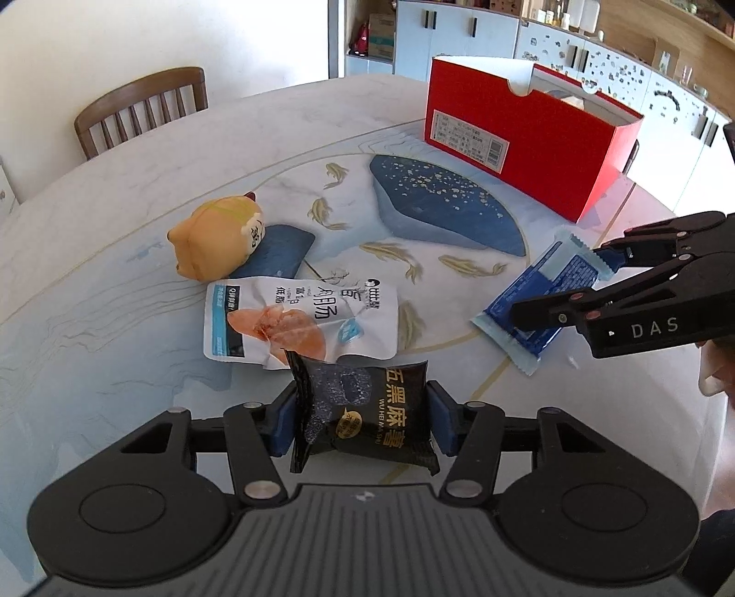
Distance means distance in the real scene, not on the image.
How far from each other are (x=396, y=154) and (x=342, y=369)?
290 millimetres

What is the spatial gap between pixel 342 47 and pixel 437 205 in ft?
10.261

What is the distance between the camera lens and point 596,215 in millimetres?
304

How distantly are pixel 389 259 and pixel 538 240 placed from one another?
13.5cm

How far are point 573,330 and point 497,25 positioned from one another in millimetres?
2246

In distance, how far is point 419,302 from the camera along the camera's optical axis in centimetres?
21.6

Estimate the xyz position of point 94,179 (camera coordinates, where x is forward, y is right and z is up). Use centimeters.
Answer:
(33.8, -36.9, 17.3)

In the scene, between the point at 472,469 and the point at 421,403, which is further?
the point at 421,403

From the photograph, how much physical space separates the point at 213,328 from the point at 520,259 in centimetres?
22.0

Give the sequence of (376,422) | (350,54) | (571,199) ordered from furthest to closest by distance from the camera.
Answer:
(350,54) → (571,199) → (376,422)

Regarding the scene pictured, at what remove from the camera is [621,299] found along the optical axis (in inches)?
4.61

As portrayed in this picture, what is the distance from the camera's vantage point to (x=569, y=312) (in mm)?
141

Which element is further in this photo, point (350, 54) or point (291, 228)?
point (350, 54)

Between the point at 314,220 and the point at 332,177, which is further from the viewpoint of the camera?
the point at 332,177

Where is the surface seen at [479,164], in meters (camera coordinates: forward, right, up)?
(0.338, 0.126, 0.155)

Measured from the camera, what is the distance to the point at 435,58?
0.967 feet

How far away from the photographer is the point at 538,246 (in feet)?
0.850

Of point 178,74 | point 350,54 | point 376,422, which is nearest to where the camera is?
point 376,422

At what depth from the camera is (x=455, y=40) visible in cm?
173.7

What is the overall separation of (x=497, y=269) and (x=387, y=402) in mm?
155

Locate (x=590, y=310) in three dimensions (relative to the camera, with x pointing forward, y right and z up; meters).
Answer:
(0.128, 0.100, -0.002)

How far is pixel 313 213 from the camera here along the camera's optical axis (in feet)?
0.900

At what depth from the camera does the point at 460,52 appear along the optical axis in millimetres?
1778
